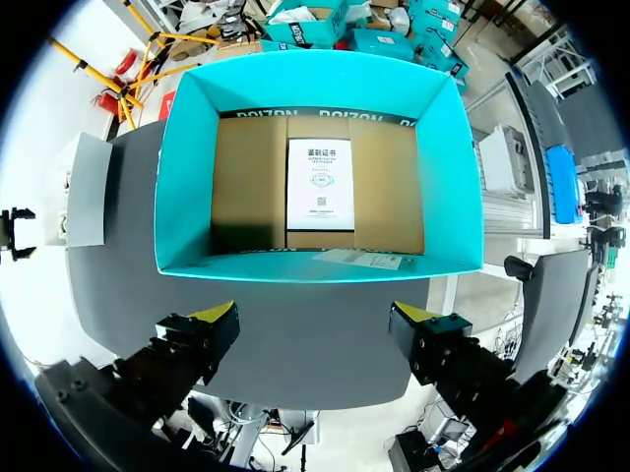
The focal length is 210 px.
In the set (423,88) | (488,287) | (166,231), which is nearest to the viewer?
(166,231)

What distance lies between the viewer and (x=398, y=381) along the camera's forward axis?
0.362 metres

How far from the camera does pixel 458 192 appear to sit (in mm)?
248

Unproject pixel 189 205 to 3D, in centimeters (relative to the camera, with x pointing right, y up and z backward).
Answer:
(-18.9, 4.4, -26.7)

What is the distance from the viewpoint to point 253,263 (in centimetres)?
26.0

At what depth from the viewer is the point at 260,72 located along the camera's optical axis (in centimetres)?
22.7

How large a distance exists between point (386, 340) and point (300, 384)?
0.205 metres

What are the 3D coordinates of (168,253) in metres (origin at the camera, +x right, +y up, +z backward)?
(-0.187, -0.024, -0.214)

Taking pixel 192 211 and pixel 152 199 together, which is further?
pixel 152 199

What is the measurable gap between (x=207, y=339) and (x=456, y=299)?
1.455 metres

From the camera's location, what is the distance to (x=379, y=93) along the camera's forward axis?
0.892ft

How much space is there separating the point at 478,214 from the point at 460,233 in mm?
48

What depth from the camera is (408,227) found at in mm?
349

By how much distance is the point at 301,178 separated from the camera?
34.7cm

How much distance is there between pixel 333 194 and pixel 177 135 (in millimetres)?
266

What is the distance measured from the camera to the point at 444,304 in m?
1.112

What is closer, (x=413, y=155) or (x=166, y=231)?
(x=166, y=231)
